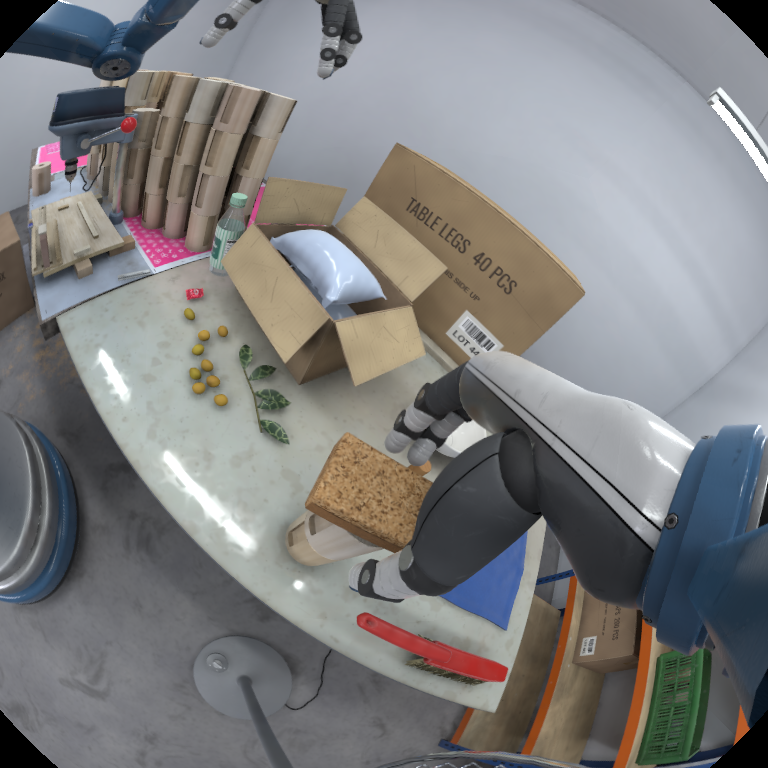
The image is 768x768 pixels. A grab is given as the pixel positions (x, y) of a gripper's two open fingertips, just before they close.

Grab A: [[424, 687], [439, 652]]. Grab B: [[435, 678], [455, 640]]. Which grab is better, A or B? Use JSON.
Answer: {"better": "B", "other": "finger_hits_object"}

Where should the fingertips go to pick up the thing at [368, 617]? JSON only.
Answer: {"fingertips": [[425, 672], [440, 636]]}

